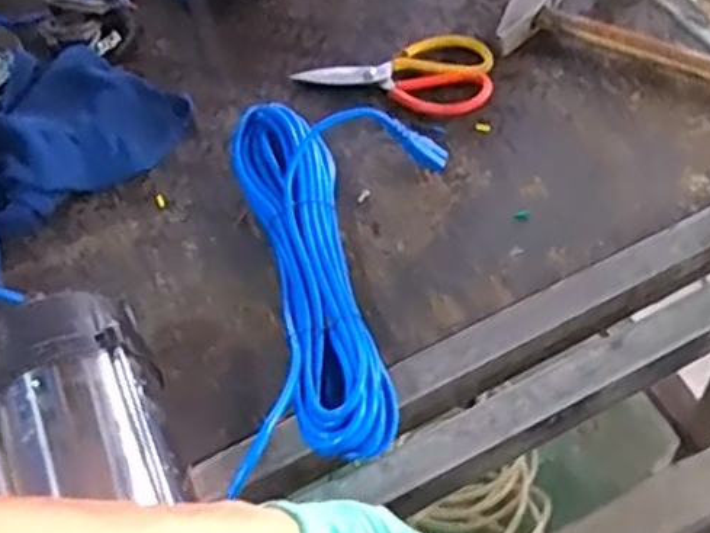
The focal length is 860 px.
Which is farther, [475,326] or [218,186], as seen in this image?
[218,186]

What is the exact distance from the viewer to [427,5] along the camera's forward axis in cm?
96.0

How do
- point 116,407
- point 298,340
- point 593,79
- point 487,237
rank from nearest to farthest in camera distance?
point 116,407
point 298,340
point 487,237
point 593,79

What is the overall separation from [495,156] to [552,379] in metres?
0.250

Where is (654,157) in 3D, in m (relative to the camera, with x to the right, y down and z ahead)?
(0.282, -0.102, 0.790)

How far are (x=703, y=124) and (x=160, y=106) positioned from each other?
21.46 inches

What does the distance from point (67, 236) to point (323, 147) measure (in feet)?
0.848

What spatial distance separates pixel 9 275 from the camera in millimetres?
827

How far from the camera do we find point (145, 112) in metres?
0.892

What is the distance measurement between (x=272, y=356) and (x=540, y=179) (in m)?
0.299

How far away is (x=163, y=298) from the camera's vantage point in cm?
78.4

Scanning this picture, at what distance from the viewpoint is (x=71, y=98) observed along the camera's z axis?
2.892 ft

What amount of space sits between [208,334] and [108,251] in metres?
0.152

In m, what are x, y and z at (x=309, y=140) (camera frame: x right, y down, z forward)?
(-0.041, -0.117, 0.799)

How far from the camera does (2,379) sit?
603 mm

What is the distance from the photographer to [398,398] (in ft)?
2.226

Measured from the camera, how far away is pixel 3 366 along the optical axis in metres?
0.605

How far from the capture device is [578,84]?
85.7 centimetres

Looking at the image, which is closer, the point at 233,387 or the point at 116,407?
the point at 116,407

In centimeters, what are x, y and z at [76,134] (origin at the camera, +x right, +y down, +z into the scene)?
(-27.3, -13.0, 86.4)

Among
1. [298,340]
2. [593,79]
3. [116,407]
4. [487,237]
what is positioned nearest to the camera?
[116,407]

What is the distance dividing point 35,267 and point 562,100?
1.754 ft

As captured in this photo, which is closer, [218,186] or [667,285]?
[667,285]
